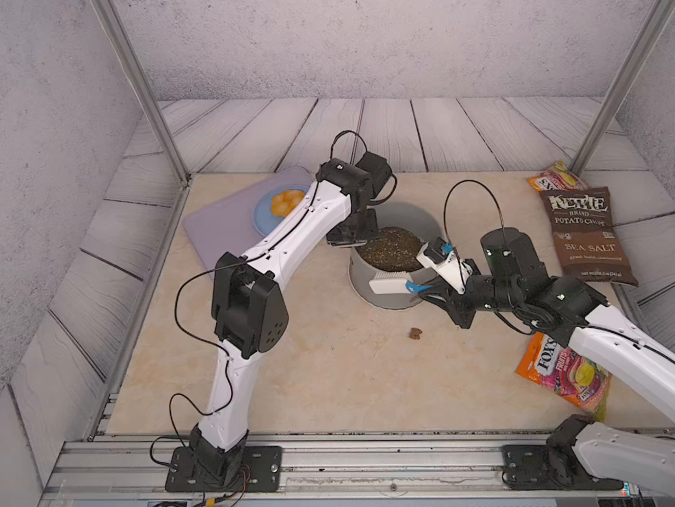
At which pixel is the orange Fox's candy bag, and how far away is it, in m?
(558, 178), 1.175 m
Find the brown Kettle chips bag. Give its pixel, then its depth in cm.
(590, 251), 103.0 cm
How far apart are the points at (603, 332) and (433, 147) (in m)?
0.779
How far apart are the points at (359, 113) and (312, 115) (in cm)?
12.6
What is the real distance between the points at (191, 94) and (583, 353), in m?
1.011
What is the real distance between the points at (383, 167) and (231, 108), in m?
0.551
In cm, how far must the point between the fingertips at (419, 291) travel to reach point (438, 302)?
4.3
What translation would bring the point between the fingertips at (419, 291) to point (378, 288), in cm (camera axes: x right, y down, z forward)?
-7.1, 0.7, 7.0
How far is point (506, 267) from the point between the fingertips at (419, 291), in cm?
21.4
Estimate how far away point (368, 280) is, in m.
0.817
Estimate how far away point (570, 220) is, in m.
1.080
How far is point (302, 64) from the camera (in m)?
1.010
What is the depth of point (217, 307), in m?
0.571
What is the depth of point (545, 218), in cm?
111.1
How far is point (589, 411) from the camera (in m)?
0.798
